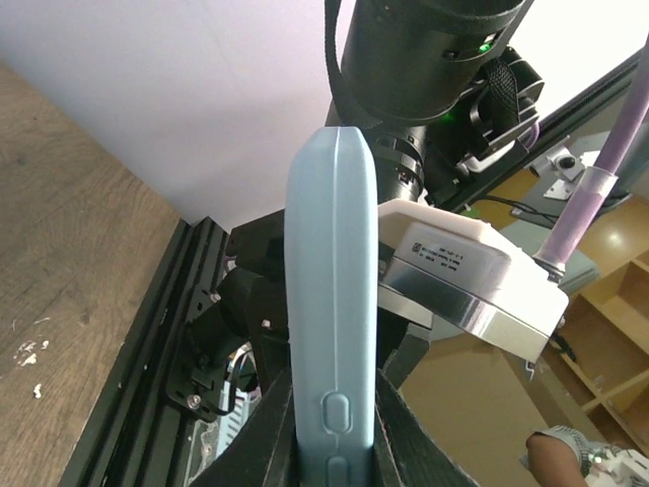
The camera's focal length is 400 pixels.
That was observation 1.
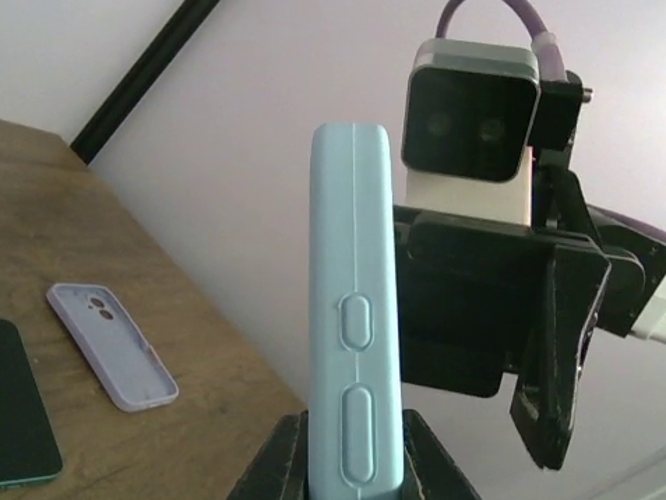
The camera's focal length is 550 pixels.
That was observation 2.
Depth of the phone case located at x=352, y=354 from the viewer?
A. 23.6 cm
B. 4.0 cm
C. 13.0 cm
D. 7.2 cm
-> D
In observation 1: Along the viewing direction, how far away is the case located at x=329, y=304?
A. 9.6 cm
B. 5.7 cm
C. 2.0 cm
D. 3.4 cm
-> B
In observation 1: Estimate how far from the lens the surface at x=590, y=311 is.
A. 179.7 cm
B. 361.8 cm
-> B
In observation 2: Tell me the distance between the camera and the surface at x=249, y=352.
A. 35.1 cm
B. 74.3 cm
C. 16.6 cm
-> B
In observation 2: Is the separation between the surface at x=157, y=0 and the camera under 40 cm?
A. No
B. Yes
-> A
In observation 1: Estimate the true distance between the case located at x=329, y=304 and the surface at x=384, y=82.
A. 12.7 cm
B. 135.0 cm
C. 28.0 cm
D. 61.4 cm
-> A
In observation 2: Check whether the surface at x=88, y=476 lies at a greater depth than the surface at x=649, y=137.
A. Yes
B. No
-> B
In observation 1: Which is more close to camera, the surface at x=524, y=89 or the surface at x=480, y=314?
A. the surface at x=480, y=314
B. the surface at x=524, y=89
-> A
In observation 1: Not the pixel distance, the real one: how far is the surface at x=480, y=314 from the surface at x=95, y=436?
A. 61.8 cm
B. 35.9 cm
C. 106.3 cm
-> B
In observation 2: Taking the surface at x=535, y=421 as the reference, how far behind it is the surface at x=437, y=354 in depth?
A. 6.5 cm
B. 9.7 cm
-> A
